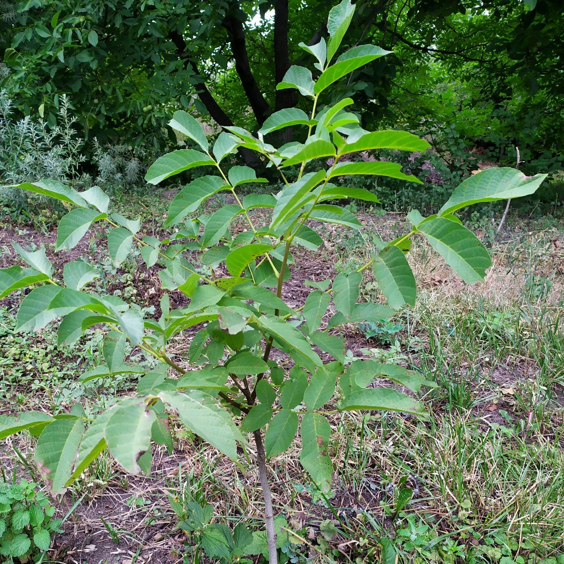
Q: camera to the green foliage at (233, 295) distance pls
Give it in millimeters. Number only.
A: 635
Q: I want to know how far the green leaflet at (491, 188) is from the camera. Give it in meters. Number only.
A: 0.561
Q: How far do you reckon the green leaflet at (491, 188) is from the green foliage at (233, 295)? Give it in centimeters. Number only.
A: 29.8
